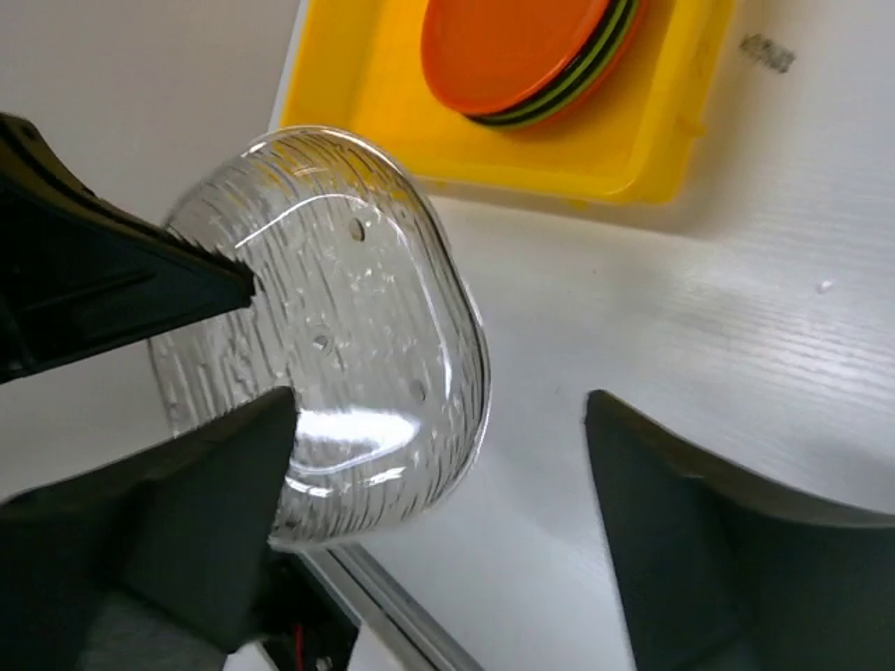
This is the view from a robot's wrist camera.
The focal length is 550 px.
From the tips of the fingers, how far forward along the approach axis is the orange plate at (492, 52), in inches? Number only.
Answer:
10.6
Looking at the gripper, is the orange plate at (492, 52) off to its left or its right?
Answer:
right
